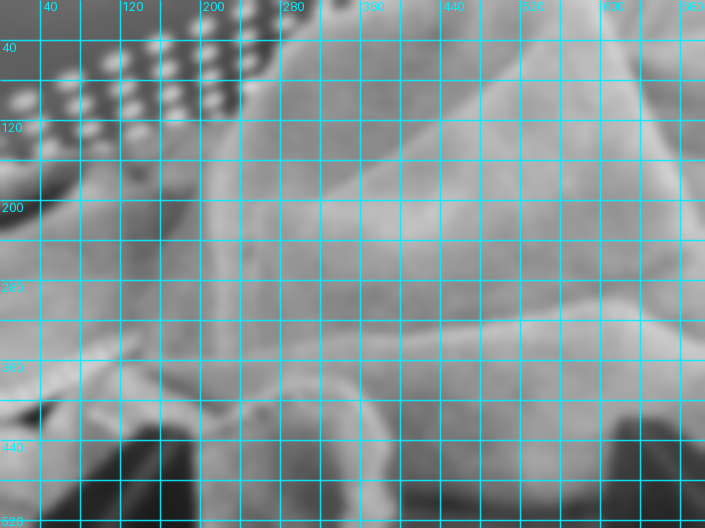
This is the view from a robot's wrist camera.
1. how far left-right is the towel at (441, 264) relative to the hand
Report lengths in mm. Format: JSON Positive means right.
{"right_mm": 8}
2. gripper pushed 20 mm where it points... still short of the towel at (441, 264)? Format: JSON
{"result": true}
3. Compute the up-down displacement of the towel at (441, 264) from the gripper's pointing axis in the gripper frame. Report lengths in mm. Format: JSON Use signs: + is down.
{"down_mm": -10}
